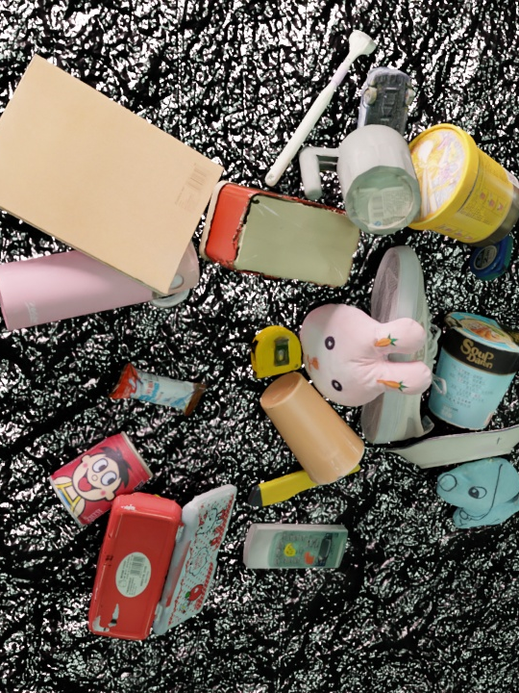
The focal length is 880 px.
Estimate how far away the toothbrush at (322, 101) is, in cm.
95.1
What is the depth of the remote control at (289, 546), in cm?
111.0
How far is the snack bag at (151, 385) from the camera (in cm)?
97.1
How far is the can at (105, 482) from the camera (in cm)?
95.3
